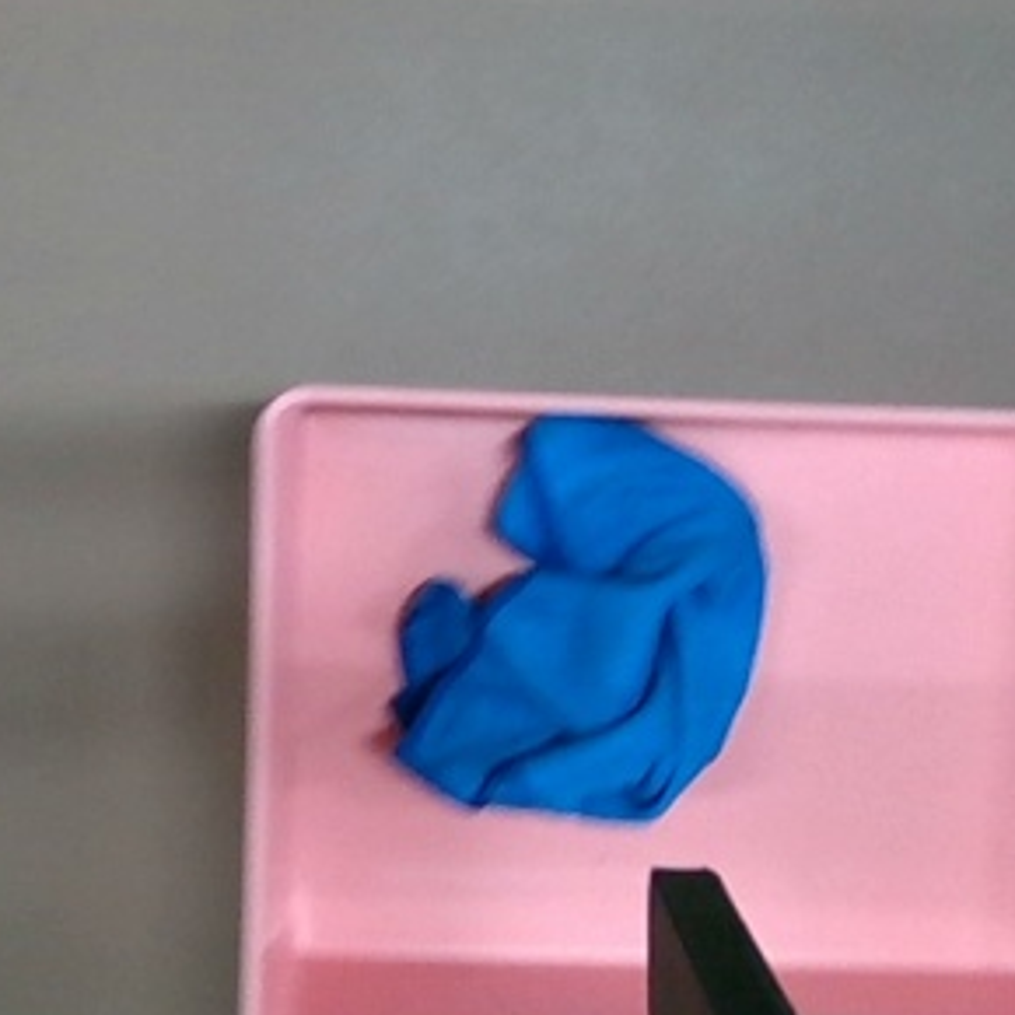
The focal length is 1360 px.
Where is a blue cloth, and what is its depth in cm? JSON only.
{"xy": [579, 691], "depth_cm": 48.2}
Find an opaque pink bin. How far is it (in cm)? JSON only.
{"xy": [967, 813], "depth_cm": 53.4}
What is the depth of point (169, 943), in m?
0.535
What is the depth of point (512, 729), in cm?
48.8
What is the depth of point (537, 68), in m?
0.507
